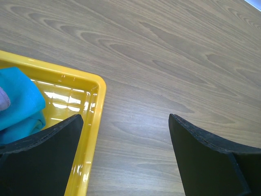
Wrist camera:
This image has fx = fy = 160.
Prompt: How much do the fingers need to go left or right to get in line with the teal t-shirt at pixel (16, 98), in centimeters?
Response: 12.1 to the left

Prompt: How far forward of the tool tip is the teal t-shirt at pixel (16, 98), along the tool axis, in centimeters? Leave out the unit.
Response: 3.0

